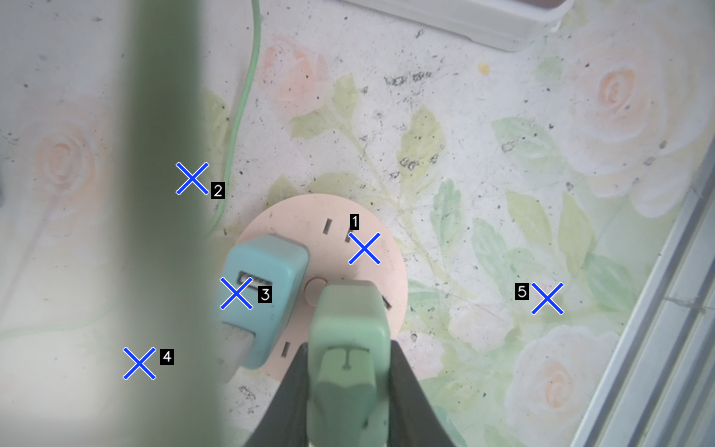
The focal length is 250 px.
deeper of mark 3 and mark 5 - Mark 5
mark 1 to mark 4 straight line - 6.3 inches
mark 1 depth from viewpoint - 5.4 inches
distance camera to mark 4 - 6.3 inches
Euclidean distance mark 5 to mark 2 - 9.8 inches
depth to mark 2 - 6.3 inches
